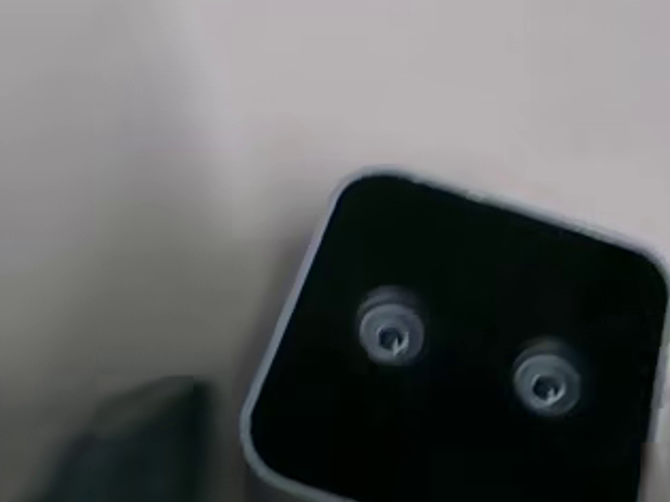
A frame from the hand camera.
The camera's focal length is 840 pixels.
the point at (x=160, y=164) depth value (m): 0.136
lens-to-point at (x=75, y=286) distance (m): 0.123
Distance (the point at (x=160, y=164), the point at (x=477, y=492)) (m): 0.075
depth reading for the point at (x=164, y=79) (m): 0.146
far object the point at (x=207, y=318) vs the point at (x=354, y=294): point at (x=207, y=318)
the point at (x=488, y=305) range from camera (m): 0.100
